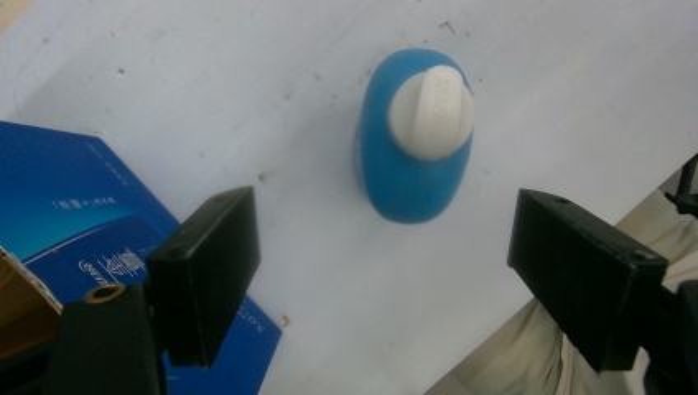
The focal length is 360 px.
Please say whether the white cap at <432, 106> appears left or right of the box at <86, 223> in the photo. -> right
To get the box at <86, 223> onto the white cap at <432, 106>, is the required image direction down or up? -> up
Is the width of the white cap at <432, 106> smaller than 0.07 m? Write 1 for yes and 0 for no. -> 1
